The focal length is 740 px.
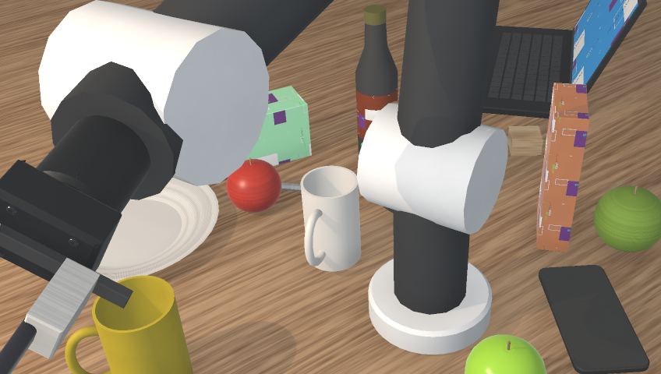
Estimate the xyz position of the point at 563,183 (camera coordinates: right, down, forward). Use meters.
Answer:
(0.271, -0.004, 0.858)

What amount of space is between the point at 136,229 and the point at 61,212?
0.63m

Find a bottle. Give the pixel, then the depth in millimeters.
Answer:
(374, 71), 1014 millimeters

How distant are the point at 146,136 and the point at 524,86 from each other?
0.93 metres

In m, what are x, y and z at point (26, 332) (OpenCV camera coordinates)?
(-0.141, 0.068, 0.344)

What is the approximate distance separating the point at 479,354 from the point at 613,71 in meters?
0.78

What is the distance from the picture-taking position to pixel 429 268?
754mm

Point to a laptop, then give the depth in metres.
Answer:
(554, 57), 1.327 metres

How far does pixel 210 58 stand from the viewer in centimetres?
45.7

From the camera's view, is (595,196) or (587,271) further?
(595,196)

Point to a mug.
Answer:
(141,344)

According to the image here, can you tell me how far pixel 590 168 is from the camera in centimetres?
105.9

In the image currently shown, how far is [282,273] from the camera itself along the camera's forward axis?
0.91 m

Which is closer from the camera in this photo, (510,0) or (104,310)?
(104,310)

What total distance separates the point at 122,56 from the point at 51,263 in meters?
0.14

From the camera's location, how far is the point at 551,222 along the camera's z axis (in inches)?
35.16

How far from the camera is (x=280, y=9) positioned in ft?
1.63

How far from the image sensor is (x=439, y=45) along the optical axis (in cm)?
64.1

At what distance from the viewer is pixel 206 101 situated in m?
0.47

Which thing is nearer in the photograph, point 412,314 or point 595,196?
point 412,314
